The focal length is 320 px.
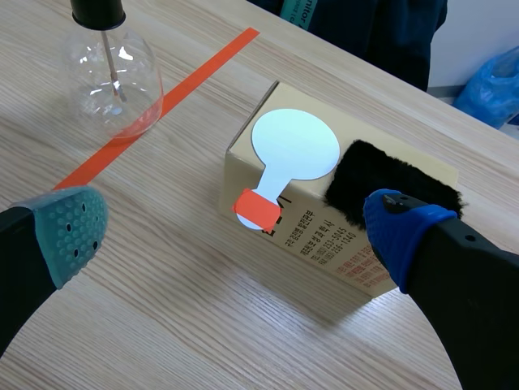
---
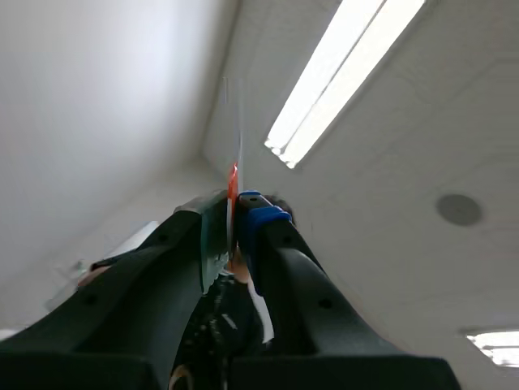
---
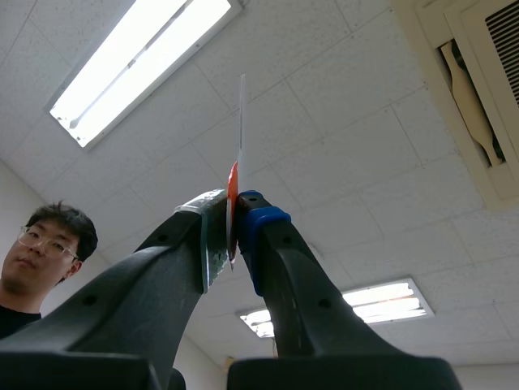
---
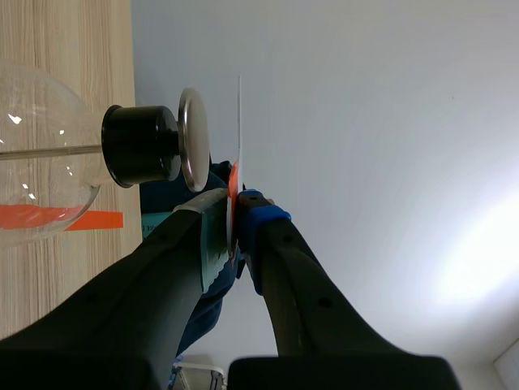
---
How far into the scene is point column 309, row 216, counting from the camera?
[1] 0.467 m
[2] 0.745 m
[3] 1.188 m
3
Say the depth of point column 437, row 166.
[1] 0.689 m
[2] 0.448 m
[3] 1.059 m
3
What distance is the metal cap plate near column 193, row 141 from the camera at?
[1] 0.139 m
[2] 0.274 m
1
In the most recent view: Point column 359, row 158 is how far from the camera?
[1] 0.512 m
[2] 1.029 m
2
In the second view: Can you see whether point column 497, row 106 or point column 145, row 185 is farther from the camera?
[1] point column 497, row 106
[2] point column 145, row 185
2
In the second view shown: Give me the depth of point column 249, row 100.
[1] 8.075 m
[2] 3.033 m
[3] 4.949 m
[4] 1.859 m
4
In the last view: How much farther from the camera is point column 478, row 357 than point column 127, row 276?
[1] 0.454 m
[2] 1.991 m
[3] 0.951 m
2
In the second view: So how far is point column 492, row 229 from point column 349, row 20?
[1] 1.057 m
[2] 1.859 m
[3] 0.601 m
1
